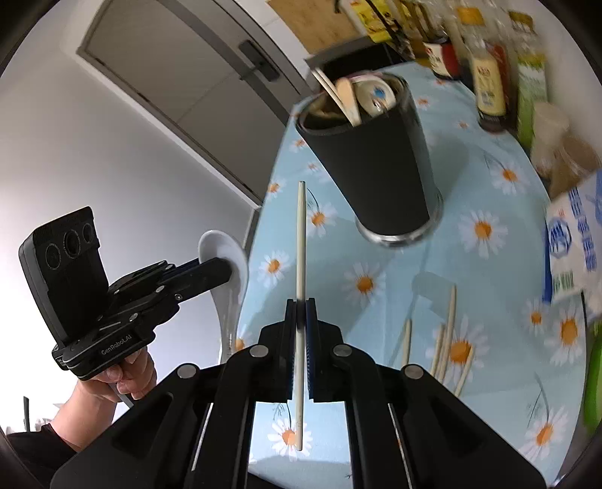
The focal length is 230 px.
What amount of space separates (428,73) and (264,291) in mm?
611

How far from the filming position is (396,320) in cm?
21.6

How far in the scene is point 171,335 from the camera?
3.838 feet

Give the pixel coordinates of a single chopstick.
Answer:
(301, 233)

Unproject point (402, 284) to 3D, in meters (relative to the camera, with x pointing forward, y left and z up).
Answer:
(0.230, -0.112, -0.038)

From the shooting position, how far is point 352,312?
24.9 cm

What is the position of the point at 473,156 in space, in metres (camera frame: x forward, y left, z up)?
(0.235, -0.245, 0.130)

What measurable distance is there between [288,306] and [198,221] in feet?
5.129

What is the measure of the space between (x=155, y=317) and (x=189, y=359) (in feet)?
4.721

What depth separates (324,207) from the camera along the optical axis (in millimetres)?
351

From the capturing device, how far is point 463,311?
0.178 meters

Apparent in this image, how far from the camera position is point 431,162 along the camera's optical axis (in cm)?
27.4

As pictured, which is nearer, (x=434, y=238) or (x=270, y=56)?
(x=434, y=238)

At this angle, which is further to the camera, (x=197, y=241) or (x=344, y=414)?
(x=197, y=241)

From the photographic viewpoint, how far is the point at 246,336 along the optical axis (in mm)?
317

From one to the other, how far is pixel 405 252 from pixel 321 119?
0.171 m

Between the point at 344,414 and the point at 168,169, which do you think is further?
the point at 168,169

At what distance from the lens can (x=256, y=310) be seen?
1.084 ft
